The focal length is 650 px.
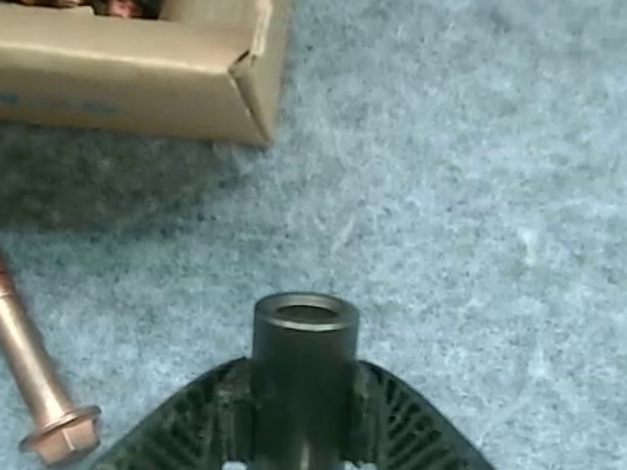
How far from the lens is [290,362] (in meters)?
0.108

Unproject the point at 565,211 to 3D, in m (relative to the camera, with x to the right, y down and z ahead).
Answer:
(0.067, -0.006, 0.171)

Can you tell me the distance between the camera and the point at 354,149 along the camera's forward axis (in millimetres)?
178

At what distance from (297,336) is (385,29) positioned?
4.24 inches

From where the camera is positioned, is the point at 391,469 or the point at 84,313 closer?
the point at 391,469

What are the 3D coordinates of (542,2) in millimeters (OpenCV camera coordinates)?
(63, -64, 180)

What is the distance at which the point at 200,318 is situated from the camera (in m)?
0.174

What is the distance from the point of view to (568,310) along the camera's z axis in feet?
0.550

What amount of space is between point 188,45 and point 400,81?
0.068 meters

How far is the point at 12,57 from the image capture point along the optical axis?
132 mm

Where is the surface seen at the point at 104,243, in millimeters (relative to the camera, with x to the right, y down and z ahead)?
(-56, 2, 179)

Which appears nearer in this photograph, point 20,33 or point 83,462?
point 20,33

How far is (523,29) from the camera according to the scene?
179mm

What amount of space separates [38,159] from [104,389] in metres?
0.066

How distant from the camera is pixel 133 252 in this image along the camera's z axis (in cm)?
17.8

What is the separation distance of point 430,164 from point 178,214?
70 millimetres

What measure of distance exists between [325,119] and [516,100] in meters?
0.052

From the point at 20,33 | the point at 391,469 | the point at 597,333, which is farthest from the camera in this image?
the point at 597,333

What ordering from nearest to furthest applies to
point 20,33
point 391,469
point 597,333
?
point 391,469 < point 20,33 < point 597,333

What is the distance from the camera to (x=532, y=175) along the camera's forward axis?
17.3cm

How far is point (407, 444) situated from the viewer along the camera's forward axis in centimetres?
9.9

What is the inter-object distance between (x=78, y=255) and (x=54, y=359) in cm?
2.8
